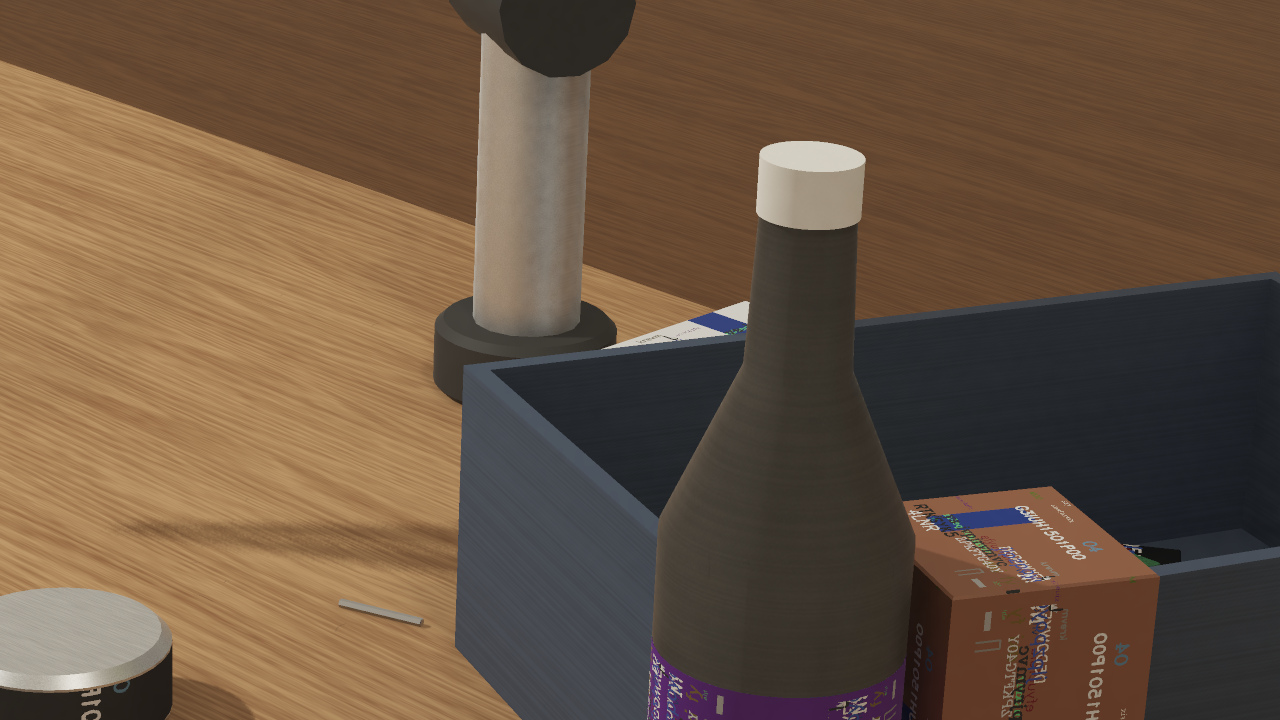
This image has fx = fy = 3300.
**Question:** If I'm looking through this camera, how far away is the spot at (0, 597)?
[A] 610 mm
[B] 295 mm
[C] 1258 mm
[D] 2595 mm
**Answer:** C

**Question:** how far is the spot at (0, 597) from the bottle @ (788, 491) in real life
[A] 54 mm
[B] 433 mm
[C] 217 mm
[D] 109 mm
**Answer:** B

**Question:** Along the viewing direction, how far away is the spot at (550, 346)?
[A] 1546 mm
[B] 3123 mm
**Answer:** A

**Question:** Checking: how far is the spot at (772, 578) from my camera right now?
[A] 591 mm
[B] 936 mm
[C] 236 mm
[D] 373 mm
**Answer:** B

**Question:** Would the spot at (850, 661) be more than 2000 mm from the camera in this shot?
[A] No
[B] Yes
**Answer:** A

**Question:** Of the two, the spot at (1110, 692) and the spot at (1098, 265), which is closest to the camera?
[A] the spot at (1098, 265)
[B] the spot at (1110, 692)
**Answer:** B

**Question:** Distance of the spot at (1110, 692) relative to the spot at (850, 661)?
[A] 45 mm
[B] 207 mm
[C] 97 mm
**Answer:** C

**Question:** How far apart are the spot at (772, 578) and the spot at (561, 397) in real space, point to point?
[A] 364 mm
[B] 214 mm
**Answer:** A

